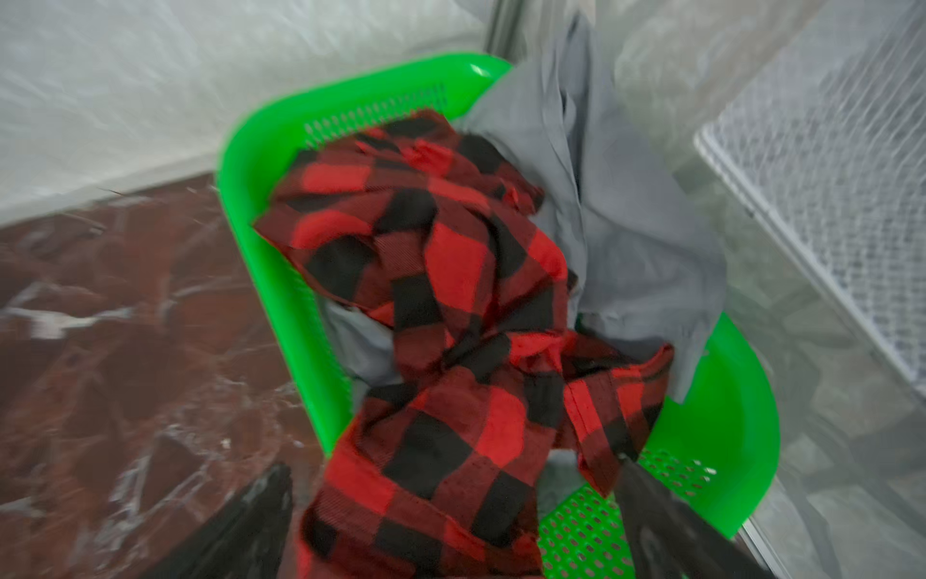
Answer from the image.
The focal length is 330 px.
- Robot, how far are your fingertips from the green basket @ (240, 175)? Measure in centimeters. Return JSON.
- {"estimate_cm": 22.9}
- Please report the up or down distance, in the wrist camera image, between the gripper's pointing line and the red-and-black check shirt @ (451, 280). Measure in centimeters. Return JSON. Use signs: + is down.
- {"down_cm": -0.5}
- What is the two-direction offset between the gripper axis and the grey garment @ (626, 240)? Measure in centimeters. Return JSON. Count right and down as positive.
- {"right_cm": 13.8, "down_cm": -0.8}
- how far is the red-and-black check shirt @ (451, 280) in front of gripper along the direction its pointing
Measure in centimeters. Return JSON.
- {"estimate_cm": 11.6}
